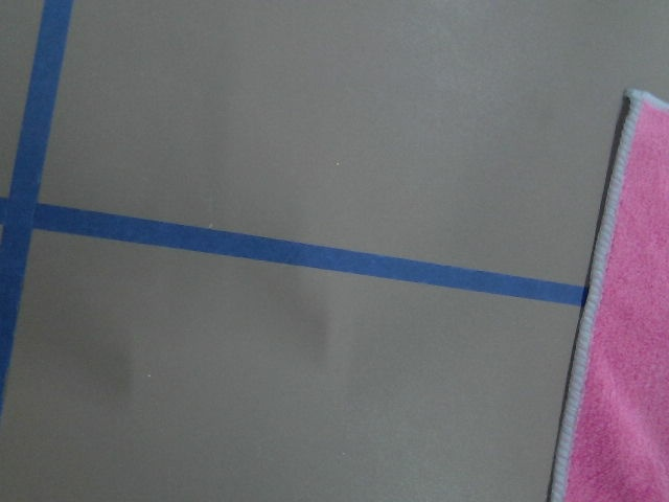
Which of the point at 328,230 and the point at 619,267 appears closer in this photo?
the point at 328,230

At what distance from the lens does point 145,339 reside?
0.650 ft

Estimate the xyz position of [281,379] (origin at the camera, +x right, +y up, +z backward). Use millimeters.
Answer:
(-23, -55, -211)

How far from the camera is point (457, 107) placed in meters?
0.234

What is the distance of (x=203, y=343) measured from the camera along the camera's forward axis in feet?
0.668

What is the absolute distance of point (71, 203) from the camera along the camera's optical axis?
19.2 cm

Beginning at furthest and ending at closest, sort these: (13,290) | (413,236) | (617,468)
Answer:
(617,468) → (413,236) → (13,290)

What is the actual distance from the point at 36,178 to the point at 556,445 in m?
0.269

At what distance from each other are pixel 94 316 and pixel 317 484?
119 mm

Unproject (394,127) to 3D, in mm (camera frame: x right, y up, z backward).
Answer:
(28, 59, -226)

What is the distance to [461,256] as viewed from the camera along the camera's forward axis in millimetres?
234

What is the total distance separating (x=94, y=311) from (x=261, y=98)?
112 millimetres

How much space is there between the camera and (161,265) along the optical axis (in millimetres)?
200

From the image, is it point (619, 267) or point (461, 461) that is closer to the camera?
point (461, 461)

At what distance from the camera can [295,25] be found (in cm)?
21.5

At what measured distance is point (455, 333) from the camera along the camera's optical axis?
23.3 centimetres

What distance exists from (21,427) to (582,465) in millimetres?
260

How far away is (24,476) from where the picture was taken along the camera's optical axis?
0.611ft

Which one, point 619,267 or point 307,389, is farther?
point 619,267

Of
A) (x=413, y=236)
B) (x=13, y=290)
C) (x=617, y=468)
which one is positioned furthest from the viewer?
(x=617, y=468)

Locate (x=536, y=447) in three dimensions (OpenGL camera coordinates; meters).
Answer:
(0.101, -0.097, -0.243)

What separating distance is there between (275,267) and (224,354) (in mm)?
43

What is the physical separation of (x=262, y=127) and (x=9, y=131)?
0.098 metres
